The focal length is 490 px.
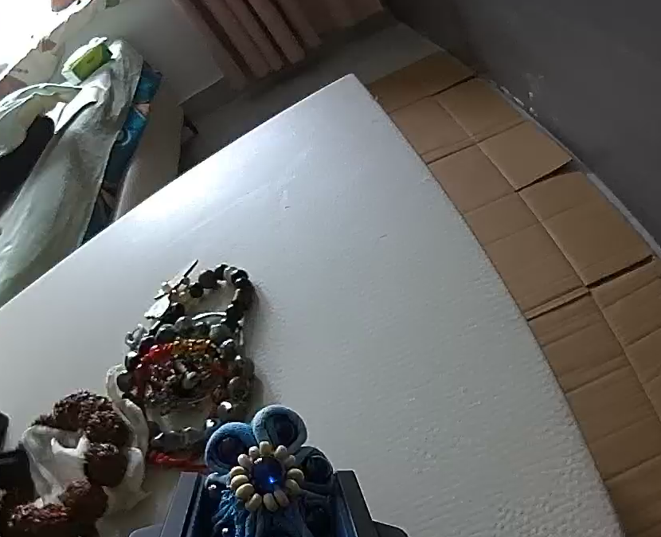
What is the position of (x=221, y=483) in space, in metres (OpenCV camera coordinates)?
(-0.024, 0.048, 0.101)

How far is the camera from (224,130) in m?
1.606

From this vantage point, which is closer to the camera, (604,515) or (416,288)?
(604,515)

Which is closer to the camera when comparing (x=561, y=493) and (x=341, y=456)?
(x=561, y=493)

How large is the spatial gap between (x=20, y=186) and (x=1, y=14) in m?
2.198

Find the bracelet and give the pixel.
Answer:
(80, 451)

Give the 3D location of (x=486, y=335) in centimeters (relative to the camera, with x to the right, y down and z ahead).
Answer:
(5.0, 2.0, 15.1)

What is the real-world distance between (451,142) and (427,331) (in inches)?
36.14

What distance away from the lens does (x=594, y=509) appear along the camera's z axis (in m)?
0.100

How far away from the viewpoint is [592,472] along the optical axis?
0.350ft

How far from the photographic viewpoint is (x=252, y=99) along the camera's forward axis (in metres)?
1.686

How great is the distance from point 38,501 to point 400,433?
0.527 feet

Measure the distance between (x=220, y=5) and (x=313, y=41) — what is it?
334 mm

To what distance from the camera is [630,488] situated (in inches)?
17.35

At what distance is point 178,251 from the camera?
0.284m

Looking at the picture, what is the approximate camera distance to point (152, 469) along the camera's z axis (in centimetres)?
17.9

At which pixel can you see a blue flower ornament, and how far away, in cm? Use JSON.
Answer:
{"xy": [268, 508], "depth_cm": 9.2}

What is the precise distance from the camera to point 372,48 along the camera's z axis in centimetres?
154.6

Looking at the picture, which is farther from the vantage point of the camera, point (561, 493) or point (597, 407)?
point (597, 407)
